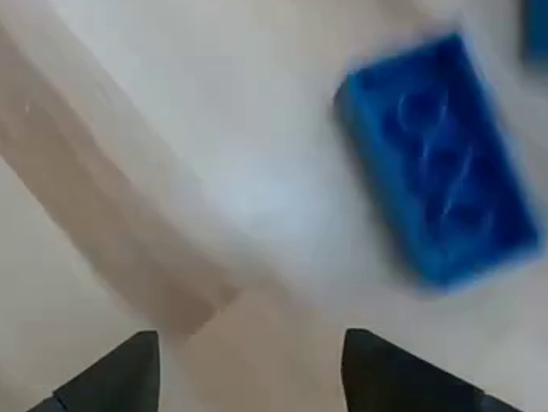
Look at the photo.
TCP lateral offset to the blue block near (441, 159): Right by 52 millimetres.
end effector approach distance the blue block near (441, 159): 39 millimetres.
wrist-cam vertical offset from the tool axis to the blue block near (441, 159): Up by 35 millimetres.
